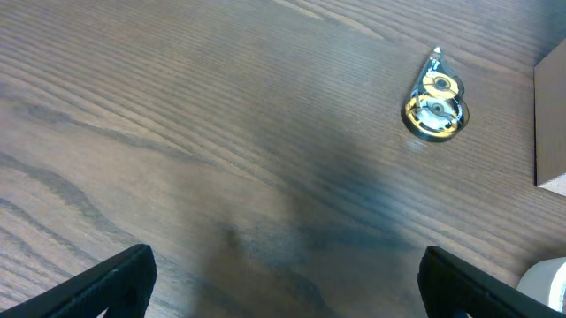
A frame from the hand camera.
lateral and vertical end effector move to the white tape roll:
Right 142mm, down 56mm.
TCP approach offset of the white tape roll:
40mm.
